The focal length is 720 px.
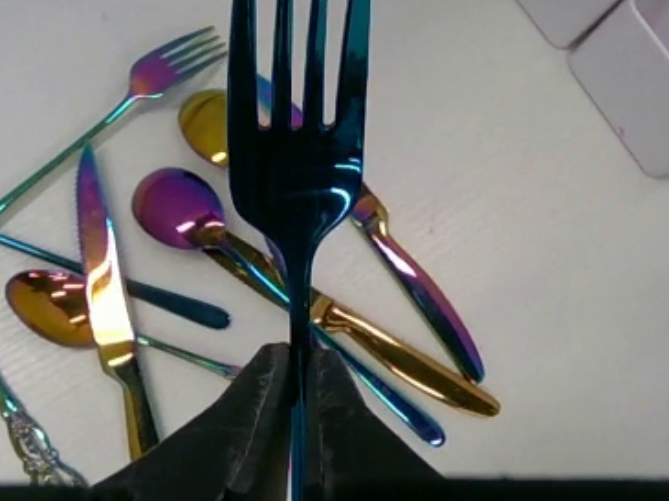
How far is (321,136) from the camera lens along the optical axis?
127 mm

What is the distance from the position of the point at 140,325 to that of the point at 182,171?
8.2 cm

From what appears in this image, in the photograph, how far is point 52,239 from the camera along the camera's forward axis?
0.36 metres

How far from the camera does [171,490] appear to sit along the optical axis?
2.94 inches

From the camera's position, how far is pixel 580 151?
424 millimetres

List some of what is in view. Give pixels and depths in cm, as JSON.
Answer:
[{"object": "purple spoon", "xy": [173, 202], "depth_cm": 36.2}, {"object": "white divided caddy", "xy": [629, 0], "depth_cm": 36.8}, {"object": "rainbow fork", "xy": [160, 66], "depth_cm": 37.7}, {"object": "dark blue fork", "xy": [297, 178], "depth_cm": 13.1}, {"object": "gold knife", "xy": [109, 300], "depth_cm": 35.2}]

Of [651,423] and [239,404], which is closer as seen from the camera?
[239,404]

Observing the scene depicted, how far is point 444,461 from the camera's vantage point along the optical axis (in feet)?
1.22

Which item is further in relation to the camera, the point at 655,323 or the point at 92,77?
the point at 655,323

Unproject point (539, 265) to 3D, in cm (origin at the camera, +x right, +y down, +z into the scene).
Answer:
(11.6, 0.8, 40.5)

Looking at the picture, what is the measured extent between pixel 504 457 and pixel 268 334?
0.466 ft

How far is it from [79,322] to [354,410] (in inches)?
10.65

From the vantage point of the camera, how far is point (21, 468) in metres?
0.34

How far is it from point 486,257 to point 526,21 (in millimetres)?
149

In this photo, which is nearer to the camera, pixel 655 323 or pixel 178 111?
pixel 178 111

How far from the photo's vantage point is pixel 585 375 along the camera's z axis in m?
0.40

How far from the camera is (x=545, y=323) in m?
0.40

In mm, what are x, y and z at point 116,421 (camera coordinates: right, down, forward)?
(-107, 84, 347)
